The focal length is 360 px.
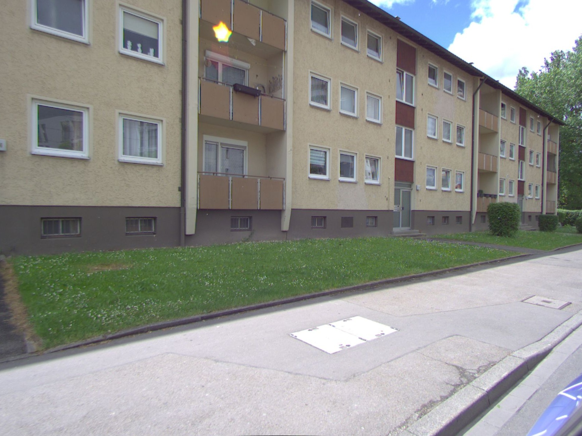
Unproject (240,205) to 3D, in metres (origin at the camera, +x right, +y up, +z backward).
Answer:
(-1.65, 0.41, -11.67)

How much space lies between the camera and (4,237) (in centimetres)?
787

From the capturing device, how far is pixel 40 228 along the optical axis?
8.32m

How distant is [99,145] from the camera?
29.8 ft

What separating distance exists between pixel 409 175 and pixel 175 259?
47.5 ft

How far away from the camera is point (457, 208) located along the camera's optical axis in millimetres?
22060

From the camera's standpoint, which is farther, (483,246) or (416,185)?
(416,185)

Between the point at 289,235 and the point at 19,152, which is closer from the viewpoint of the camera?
the point at 19,152

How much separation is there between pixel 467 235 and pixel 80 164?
17.2 meters

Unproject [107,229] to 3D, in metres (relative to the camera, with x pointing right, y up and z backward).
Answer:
(-4.78, -0.28, -9.27)

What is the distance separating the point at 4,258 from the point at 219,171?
578 cm

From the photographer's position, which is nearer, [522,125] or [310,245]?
[310,245]

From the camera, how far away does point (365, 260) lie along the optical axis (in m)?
8.69

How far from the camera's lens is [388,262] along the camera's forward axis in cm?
870

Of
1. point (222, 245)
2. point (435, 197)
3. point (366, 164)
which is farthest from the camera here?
point (435, 197)

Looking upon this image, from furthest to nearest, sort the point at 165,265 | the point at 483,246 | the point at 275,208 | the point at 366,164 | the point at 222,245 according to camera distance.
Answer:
the point at 366,164
the point at 483,246
the point at 275,208
the point at 222,245
the point at 165,265

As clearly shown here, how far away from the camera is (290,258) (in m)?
8.09

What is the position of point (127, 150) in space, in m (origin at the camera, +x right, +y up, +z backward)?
(-4.51, 1.80, -9.80)

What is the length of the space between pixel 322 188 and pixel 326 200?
1.73ft

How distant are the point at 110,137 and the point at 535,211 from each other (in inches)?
1351

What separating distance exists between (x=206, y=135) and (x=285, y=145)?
2.80m

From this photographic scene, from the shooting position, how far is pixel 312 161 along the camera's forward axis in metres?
14.3

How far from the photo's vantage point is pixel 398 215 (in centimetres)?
1829
